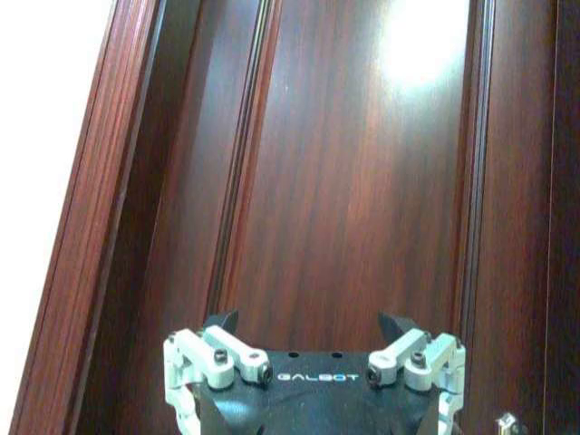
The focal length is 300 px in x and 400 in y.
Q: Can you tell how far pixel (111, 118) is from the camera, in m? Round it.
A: It's about 0.41 metres away.
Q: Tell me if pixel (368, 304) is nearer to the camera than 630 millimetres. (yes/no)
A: yes
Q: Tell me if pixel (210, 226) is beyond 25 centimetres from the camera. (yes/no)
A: yes
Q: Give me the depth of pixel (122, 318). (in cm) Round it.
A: Its depth is about 41 centimetres.
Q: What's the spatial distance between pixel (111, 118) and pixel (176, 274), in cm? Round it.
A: roughly 19 centimetres
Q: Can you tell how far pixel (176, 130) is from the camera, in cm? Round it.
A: 47 centimetres.
